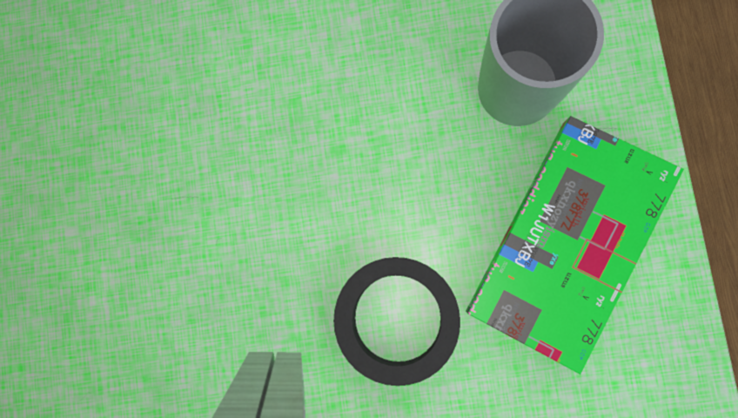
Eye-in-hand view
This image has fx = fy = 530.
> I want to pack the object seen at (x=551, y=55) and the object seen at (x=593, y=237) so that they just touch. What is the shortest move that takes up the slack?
14 millimeters
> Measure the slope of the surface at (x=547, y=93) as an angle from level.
90°
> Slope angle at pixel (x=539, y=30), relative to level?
88°
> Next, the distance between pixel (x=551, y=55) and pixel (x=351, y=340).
303 millimeters
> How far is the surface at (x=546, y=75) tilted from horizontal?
0°
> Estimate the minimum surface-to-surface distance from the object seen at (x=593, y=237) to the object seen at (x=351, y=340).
6 millimeters
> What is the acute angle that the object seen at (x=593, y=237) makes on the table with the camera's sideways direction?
62°
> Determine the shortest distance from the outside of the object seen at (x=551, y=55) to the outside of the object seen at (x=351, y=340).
145 millimeters
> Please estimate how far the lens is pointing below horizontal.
82°
